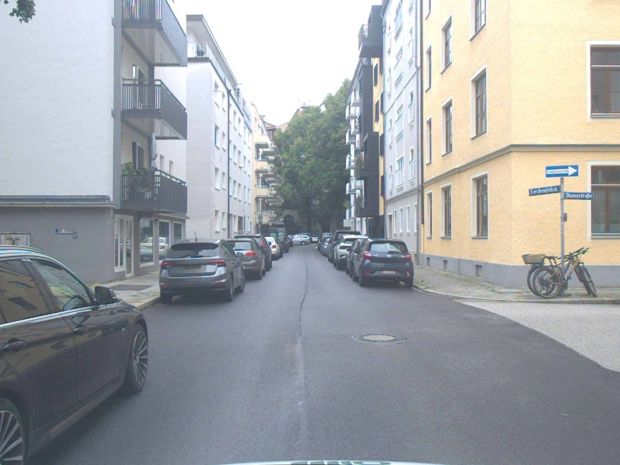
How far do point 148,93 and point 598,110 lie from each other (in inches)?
656

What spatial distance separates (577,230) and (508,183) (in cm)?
230

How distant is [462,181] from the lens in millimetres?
23407

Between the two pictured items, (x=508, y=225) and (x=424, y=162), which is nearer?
(x=508, y=225)

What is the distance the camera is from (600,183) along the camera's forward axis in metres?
18.2

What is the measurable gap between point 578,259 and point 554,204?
8.89 feet

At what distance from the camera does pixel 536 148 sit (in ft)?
58.8

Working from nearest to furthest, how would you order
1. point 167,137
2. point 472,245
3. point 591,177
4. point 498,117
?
point 591,177 → point 498,117 → point 472,245 → point 167,137

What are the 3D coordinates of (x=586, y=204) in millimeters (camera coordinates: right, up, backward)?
(7955, 760, -18001)

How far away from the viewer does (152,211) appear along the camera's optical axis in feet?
79.9

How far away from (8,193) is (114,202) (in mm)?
3065

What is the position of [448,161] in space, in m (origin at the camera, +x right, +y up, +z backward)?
(5.69, 2.81, -25.82)

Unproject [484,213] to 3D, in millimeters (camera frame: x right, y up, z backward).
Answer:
(5973, 632, -21400)

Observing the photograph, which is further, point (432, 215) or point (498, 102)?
point (432, 215)

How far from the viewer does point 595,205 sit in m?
18.6

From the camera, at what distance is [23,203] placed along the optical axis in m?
19.0

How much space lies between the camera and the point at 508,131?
60.2 feet

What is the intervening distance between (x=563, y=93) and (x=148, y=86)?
15.1 meters

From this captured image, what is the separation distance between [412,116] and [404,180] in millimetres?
3982

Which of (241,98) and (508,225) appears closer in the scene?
(508,225)

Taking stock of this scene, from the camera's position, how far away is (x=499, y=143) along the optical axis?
755 inches

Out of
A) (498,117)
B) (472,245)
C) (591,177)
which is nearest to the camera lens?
(591,177)

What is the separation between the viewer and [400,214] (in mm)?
37766
